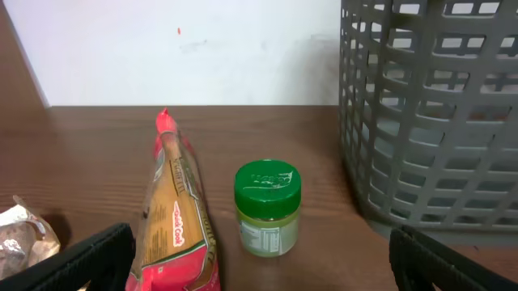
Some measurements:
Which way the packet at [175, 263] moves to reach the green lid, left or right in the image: right.
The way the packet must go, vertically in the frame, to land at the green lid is up.
